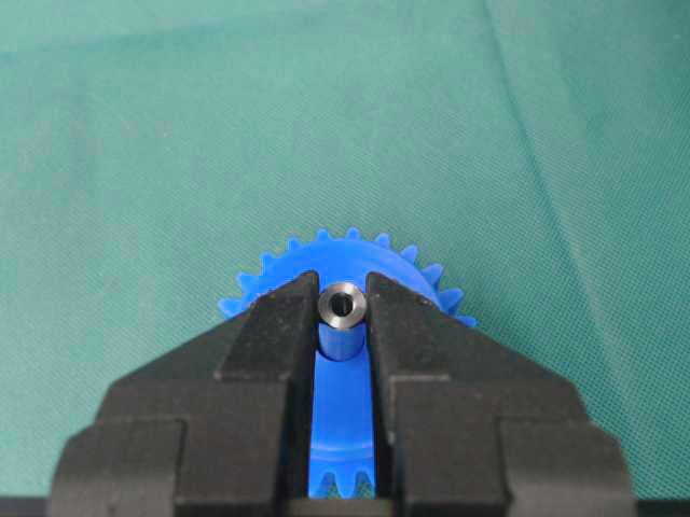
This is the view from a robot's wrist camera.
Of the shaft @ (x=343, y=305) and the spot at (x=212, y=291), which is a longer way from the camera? The spot at (x=212, y=291).
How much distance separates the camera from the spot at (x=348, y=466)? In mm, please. 188 millimeters.
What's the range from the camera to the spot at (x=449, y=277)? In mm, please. 241 millimeters.
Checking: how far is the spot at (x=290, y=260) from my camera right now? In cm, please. 19.9 centimeters.
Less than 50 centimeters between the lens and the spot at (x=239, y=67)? Yes.
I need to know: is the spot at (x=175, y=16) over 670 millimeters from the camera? No.
